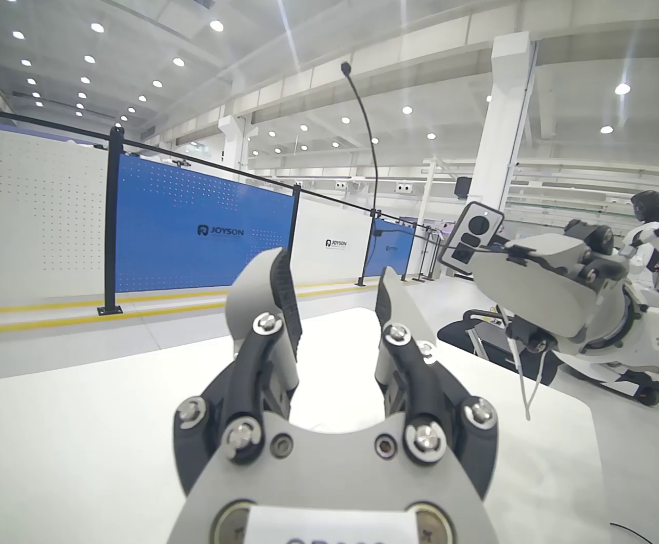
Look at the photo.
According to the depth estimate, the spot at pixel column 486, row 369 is 0.519 meters from the camera.
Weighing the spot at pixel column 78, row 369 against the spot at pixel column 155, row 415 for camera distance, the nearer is the spot at pixel column 155, row 415.
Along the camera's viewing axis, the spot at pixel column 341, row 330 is 0.610 meters out.
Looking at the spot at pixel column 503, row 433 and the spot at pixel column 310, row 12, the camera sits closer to the spot at pixel column 503, row 433.
